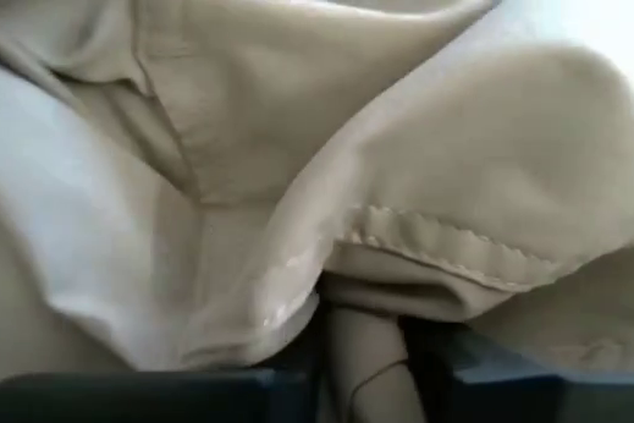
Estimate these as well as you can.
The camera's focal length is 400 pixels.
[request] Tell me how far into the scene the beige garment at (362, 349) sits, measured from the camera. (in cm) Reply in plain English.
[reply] About 8.3 cm.
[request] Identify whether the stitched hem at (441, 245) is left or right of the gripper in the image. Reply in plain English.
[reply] Right, that's it.
